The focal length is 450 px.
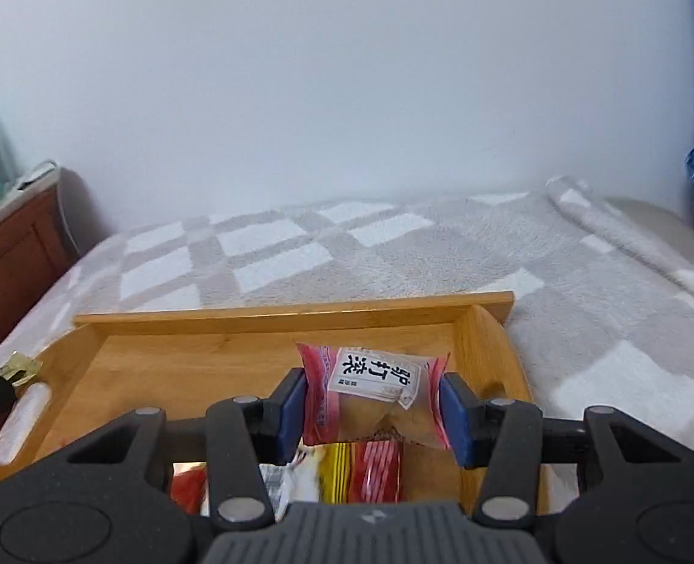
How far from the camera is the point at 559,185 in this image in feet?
1.573

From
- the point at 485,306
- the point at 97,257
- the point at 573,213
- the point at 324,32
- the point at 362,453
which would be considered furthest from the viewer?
the point at 97,257

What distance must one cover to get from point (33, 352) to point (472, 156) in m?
0.565

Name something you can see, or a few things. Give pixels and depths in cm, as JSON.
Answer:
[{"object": "tray", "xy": [290, 312], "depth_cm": 32.5}]

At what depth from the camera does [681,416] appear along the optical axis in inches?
8.24

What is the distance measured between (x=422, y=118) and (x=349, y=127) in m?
0.092

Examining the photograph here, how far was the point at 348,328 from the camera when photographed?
320 mm

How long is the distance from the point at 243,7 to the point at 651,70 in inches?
20.31

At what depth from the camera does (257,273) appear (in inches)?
17.35

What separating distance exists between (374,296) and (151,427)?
0.969 ft

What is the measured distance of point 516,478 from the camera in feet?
0.211

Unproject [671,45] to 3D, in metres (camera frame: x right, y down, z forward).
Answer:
(0.396, -0.292, 0.393)

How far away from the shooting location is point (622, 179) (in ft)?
1.677

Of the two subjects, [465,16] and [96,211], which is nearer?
[465,16]

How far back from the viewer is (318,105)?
0.540 metres

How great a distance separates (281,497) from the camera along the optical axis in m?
0.204

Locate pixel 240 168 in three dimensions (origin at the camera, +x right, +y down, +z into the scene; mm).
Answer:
(-150, -157, 608)

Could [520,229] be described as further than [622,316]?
Yes
